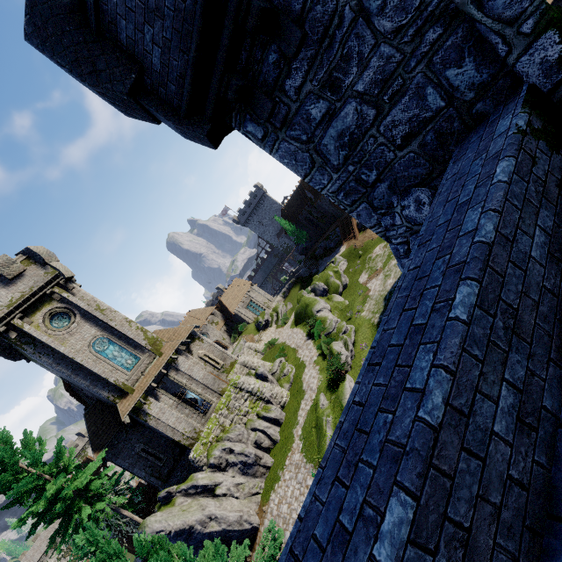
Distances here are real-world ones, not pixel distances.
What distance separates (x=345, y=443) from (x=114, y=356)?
82.3 ft

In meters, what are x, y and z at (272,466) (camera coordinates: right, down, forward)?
(-0.61, 13.55, 20.50)

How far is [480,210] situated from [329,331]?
2431 cm

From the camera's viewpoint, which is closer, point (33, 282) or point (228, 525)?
point (228, 525)

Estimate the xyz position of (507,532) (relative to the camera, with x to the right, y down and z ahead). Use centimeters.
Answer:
(137, 151, 169)

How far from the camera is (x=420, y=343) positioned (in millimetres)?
2209

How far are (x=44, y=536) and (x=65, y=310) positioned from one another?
66.8 meters

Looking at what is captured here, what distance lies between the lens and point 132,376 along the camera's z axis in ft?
73.5

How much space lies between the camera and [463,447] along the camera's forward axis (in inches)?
68.8

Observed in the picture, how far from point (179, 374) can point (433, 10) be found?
25637 mm

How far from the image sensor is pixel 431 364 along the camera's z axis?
6.48 ft

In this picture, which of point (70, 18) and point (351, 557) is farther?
point (70, 18)

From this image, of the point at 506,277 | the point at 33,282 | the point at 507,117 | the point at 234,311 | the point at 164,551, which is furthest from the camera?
the point at 234,311

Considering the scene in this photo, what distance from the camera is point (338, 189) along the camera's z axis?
532cm

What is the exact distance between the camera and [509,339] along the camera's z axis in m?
2.10

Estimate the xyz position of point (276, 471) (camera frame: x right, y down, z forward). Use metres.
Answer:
(-0.33, 13.12, 19.39)

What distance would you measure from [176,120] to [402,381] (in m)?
5.35

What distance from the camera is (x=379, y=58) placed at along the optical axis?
148 inches

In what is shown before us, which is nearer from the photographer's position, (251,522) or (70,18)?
(70,18)

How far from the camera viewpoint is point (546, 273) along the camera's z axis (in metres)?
2.42

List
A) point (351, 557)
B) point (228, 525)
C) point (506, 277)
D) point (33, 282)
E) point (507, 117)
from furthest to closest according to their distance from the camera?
1. point (33, 282)
2. point (228, 525)
3. point (507, 117)
4. point (506, 277)
5. point (351, 557)

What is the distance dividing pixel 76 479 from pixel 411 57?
25.4 metres

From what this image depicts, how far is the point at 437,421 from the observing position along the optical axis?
1.74 metres
